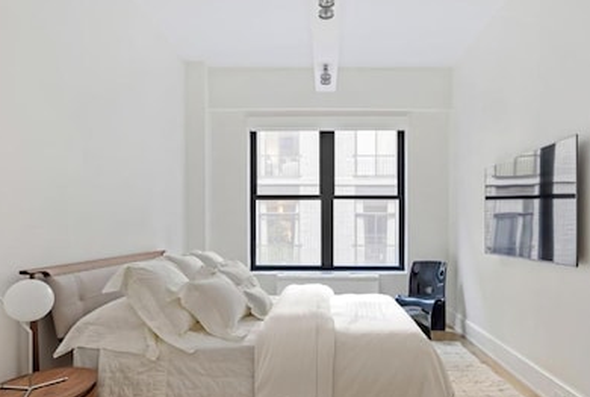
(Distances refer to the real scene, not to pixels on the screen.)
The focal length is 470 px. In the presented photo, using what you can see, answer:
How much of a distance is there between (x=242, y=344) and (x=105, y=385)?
75 cm

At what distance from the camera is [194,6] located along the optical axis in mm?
4037

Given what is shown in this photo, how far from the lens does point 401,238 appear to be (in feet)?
18.2

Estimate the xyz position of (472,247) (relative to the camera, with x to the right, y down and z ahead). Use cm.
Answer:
(180, 50, 460)

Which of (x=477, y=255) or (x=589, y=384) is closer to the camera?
(x=589, y=384)

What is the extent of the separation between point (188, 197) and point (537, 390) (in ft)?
12.7

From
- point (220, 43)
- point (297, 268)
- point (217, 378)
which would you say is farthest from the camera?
point (297, 268)

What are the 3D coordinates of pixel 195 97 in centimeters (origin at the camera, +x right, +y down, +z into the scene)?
(-110, -112, 537)

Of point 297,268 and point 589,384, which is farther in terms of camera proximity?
point 297,268

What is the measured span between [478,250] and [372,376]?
2.53m

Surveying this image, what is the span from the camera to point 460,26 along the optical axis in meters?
4.30

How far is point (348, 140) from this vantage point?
567 cm

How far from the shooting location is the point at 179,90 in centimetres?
522

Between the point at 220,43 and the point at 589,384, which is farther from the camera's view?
the point at 220,43

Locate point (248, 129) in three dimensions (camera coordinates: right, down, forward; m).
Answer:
(-0.52, -0.79, 5.52)

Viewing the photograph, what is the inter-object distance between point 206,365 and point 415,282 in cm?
316

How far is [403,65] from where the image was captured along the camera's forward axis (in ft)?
17.5

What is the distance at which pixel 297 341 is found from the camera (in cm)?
242

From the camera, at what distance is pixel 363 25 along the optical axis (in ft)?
14.0

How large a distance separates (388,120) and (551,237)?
2.86 meters

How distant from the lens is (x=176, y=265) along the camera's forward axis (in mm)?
3222

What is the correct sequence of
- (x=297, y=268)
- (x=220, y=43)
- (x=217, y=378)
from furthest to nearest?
(x=297, y=268), (x=220, y=43), (x=217, y=378)

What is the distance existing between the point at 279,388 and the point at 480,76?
350cm
